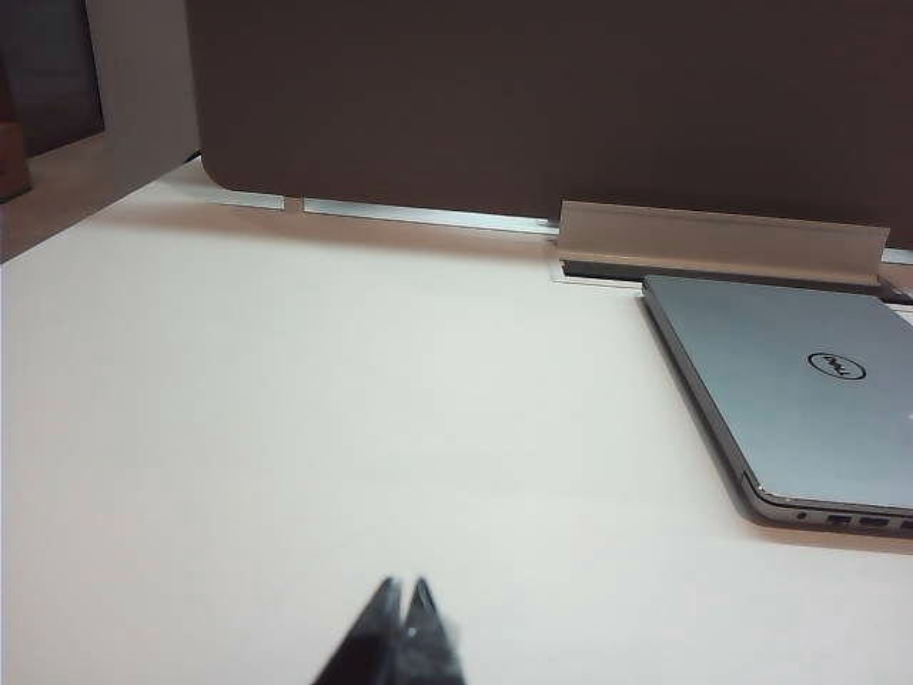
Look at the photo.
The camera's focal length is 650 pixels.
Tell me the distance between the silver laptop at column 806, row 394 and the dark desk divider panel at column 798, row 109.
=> Approximately 41.7 cm
